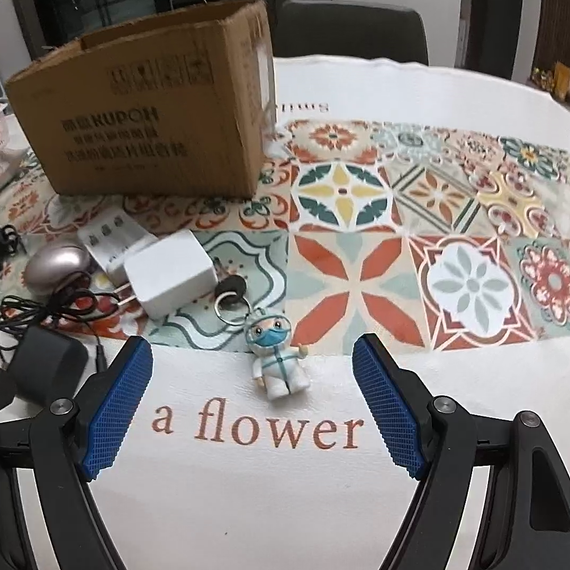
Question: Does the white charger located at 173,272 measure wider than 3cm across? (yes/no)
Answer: yes

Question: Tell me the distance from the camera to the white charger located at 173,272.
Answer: 20.3cm

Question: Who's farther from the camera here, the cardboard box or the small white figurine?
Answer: the cardboard box

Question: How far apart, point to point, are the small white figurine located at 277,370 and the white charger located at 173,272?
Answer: 9.0cm

